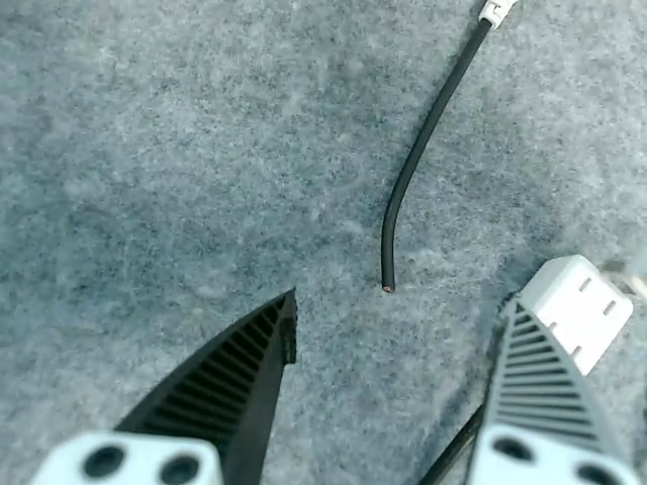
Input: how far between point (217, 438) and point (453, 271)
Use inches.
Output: That's roughly 5.2 in.
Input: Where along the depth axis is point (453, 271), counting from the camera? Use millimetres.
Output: About 191 mm from the camera.
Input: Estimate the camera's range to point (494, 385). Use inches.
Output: 3.6 in or so.
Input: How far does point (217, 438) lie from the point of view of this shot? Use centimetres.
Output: That's 8.4 cm.
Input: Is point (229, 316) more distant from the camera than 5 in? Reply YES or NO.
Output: YES
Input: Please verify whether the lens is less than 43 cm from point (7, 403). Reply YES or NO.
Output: YES
